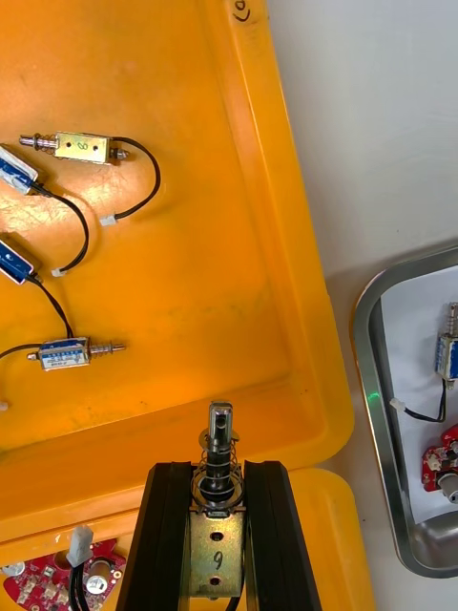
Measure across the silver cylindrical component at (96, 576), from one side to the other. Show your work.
Physical span ≈ 1.6 cm
Edge pixels: (88, 574), (109, 580)
Apparent span = √((109 - 88)² + (580 - 574)²) = 22 px
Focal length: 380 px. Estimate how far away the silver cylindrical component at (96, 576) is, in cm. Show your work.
Distance from the camera = focal length · physical span / apparent span = 380 · 1.6 / 22 = 27.6 cm
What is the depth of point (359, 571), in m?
0.231
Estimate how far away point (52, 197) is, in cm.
21.4
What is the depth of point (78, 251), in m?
0.237
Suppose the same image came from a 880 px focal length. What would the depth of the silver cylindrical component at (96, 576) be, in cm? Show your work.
Distance from the camera = focal length · physical span / apparent span = 880 · 1.6 / 22 = 64.0 cm
